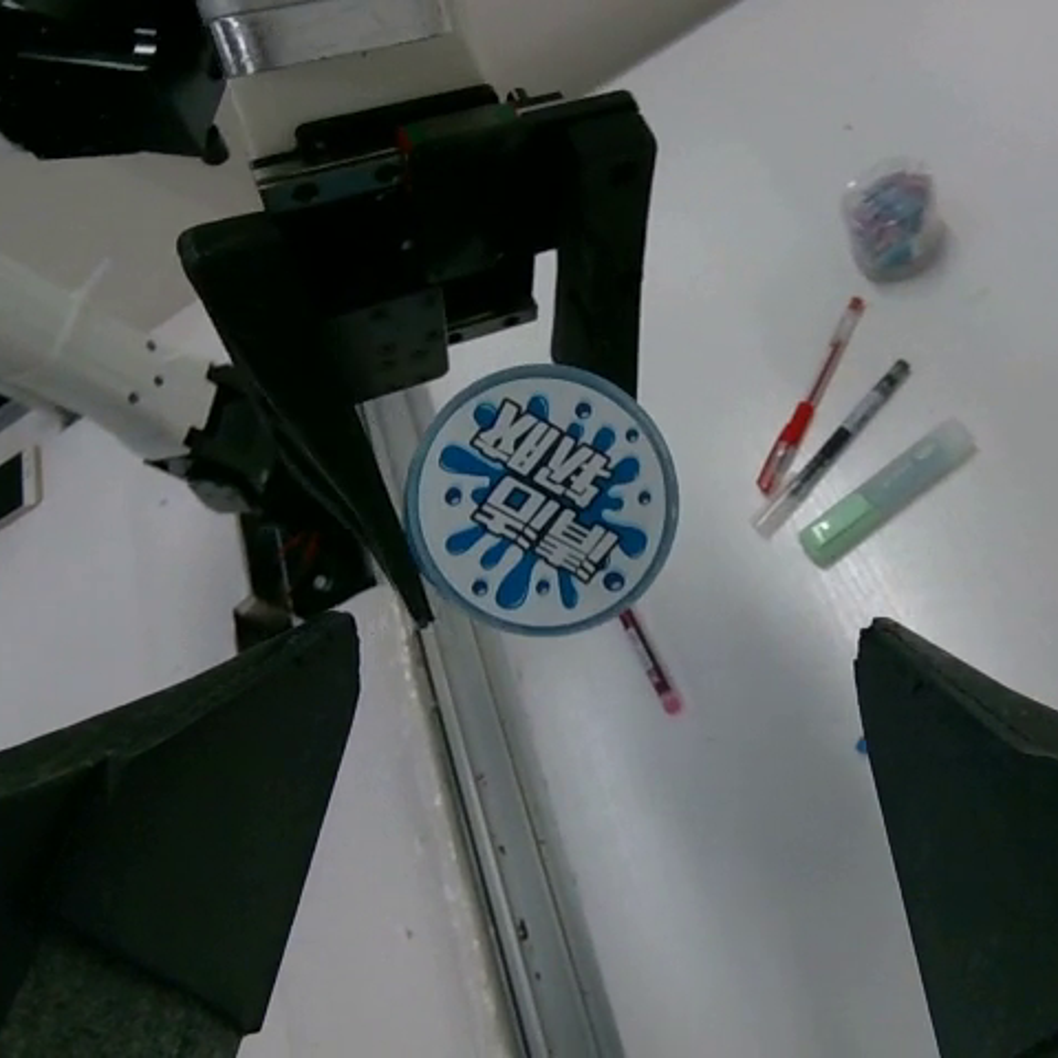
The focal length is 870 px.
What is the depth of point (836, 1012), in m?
0.43
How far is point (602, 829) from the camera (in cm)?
51.4
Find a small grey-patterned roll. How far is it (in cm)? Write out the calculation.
Pixel: (893, 219)
Opposite edges: (880, 173), (907, 277)
Apparent span = sqrt((907 - 880)**2 + (277 - 173)**2) = 107 px
Physical span ~ 6.9 cm
Depth = focal length * physical span / apparent span = 870 * 6.9 / 107 = 56.1 cm
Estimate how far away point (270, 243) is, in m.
0.19
